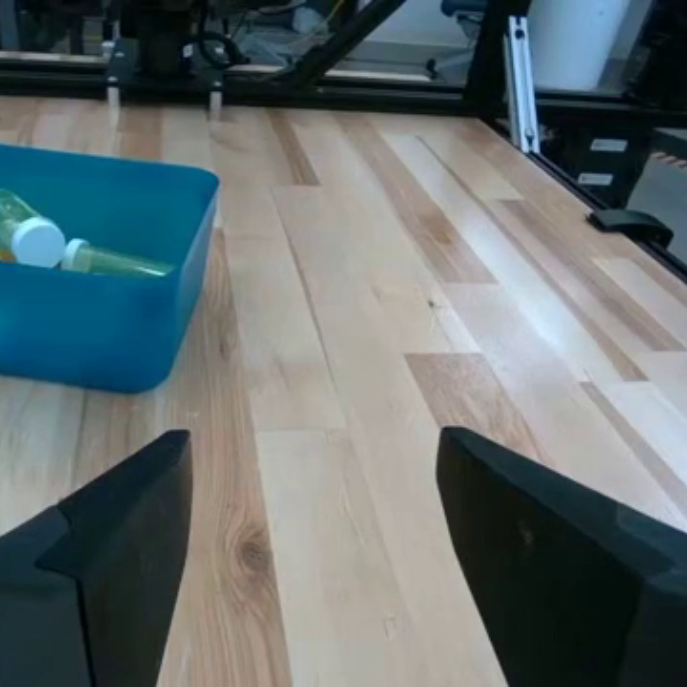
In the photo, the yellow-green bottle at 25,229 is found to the left of the gripper.
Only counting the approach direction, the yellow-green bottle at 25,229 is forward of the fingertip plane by 21.1 cm.
